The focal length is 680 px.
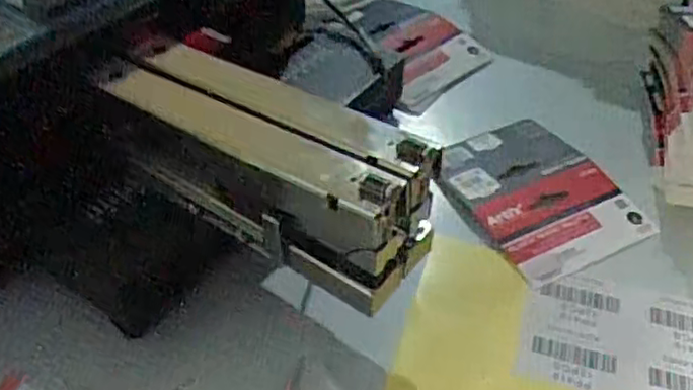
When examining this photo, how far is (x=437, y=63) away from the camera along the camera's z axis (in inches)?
21.05

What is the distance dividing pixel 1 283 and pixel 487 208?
28.5cm

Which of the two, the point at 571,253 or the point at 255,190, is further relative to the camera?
the point at 571,253

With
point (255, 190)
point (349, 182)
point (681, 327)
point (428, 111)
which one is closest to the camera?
point (349, 182)

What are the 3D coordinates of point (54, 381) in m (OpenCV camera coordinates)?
(-0.146, 0.093, 0.343)

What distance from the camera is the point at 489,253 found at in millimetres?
409

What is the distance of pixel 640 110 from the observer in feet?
1.64

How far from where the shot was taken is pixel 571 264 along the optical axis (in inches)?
15.93

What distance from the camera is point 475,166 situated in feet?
1.51

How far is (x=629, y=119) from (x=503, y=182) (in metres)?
0.13

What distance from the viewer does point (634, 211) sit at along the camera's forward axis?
435 mm

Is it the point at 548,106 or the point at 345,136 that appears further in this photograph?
the point at 548,106

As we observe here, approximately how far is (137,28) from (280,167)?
0.15 m

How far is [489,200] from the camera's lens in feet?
1.43

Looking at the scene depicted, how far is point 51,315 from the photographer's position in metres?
0.36

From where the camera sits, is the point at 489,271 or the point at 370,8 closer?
the point at 489,271

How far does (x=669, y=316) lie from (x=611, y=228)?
6.6 cm

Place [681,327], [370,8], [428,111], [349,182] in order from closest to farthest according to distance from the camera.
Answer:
[349,182], [681,327], [428,111], [370,8]

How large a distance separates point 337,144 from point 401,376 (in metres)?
0.13

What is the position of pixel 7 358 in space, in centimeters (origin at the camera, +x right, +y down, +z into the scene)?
(-17.2, 8.3, 34.8)

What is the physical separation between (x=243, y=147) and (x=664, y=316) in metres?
0.25

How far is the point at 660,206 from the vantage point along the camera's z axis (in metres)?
0.43

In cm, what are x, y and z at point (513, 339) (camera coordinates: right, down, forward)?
(9.0, 7.8, 36.9)
